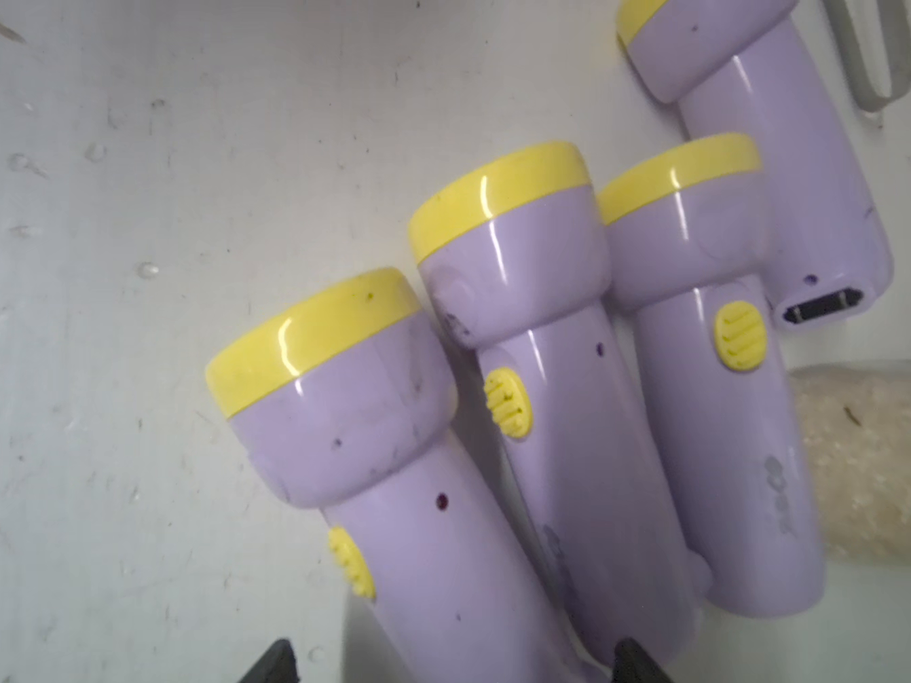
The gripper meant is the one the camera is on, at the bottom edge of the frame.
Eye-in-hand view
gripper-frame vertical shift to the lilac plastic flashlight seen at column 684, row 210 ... 77 millimetres up.
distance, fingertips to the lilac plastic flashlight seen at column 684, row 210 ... 112 millimetres.
